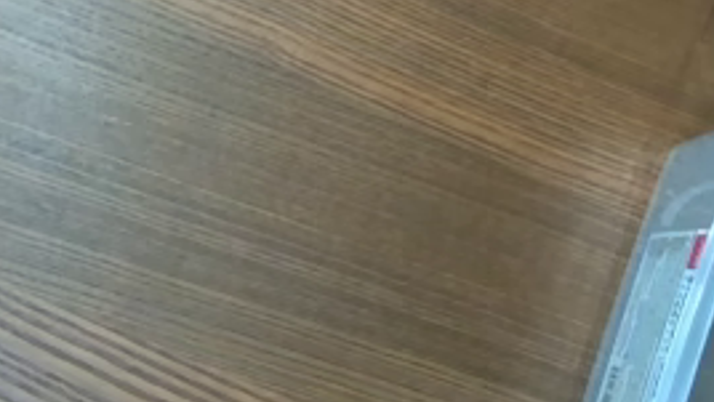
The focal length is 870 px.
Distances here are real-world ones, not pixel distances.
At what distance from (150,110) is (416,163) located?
10.7cm

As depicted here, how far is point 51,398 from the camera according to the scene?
33.9cm

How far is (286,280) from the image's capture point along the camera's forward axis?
343 millimetres

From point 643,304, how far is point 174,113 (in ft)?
0.628

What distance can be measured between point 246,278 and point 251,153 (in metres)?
0.049

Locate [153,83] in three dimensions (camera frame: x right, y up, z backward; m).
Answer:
(-0.080, 0.046, -0.343)

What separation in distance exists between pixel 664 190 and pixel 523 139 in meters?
0.059

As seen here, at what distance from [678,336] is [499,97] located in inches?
5.12

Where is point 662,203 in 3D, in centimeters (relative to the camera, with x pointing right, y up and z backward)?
(11.9, -0.1, -33.1)

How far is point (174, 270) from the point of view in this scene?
34.2cm

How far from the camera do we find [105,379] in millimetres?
340

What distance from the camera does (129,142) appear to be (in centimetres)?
34.2

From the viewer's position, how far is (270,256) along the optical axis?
343 mm

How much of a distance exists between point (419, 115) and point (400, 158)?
1.9 centimetres

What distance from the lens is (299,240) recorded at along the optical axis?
34.4cm

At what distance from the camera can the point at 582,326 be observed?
1.147 ft

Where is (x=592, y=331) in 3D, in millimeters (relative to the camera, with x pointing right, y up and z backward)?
(96, -52, -350)

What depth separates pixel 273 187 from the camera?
1.129 feet
